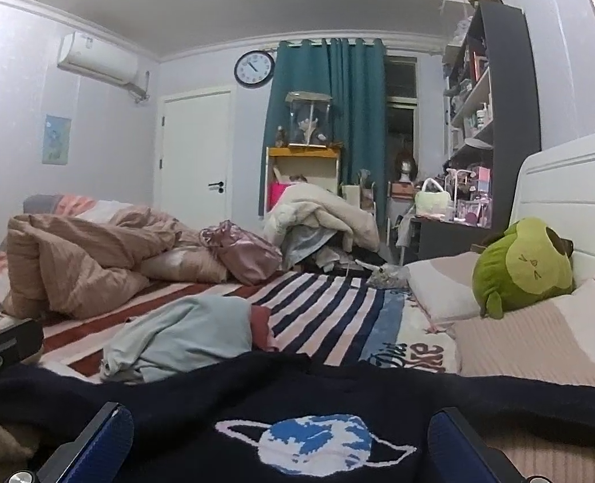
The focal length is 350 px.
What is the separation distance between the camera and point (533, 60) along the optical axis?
4.345 feet

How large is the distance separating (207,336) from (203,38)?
142.61 inches

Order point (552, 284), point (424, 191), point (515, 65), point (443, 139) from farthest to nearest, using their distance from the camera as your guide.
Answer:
point (443, 139), point (424, 191), point (515, 65), point (552, 284)

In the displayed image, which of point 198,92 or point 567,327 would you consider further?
point 198,92

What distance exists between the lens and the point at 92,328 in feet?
2.341

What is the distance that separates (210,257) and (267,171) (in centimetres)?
207.3

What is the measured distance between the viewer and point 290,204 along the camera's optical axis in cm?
204.6

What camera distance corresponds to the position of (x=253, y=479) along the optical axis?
0.301 m

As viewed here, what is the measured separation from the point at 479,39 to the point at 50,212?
2418 mm

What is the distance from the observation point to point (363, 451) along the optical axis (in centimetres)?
34.9

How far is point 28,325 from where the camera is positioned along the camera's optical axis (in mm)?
141

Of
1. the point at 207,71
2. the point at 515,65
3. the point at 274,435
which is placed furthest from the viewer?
the point at 207,71

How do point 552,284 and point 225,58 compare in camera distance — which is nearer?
point 552,284

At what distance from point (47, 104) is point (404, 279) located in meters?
2.877

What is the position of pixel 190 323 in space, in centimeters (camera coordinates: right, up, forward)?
(-18.8, -14.1, 59.0)

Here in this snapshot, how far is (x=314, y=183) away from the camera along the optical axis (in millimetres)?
3105

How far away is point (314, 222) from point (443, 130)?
1811 mm

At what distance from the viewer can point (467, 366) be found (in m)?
0.554

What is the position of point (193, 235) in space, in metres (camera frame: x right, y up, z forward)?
(-0.413, 0.030, 1.376)

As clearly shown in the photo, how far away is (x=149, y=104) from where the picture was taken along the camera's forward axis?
349.5 centimetres

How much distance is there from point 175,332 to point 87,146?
114.45 inches

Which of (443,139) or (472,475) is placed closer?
(472,475)

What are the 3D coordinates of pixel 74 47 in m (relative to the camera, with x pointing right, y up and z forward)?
(-1.781, 1.745, 2.201)
